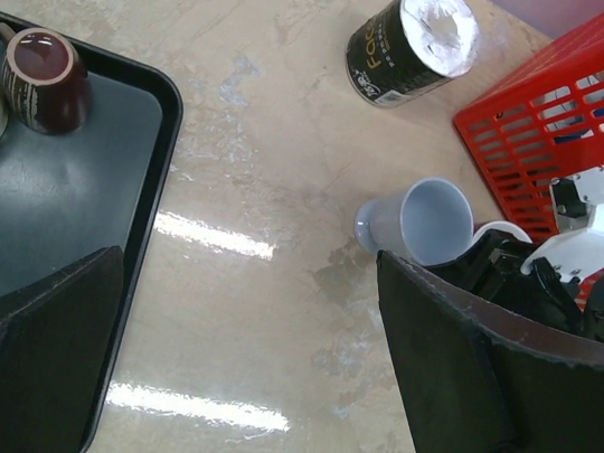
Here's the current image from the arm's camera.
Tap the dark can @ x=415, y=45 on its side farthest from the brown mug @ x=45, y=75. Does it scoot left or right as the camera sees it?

left

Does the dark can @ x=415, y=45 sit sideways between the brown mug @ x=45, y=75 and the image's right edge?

yes

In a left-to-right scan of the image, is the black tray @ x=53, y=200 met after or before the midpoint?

before

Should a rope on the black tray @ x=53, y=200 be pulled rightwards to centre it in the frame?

yes

